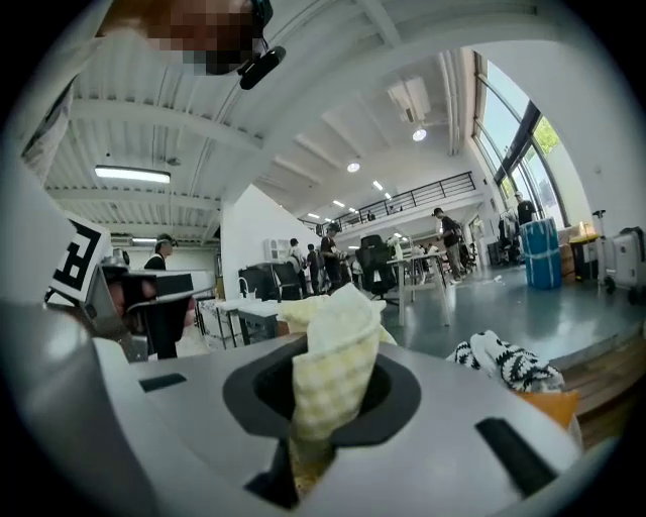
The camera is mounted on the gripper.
Which has more distance from the camera: the spot at column 459, row 291 or the spot at column 218, row 133? Return JSON.
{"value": "spot at column 459, row 291"}
How far is it from the spot at column 218, row 133 over to the spot at column 186, row 223? (Unit: metres) Roughly is fine. Return JSON.
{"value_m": 3.6}
Estimate how far from the lens the spot at column 186, row 223 is. (Unit: metres) Roughly is fine. Return JSON.
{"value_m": 3.4}
Depth-wise, the spot at column 256, row 315 or the spot at column 211, row 218: which comes first? Return JSON.
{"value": "spot at column 256, row 315"}
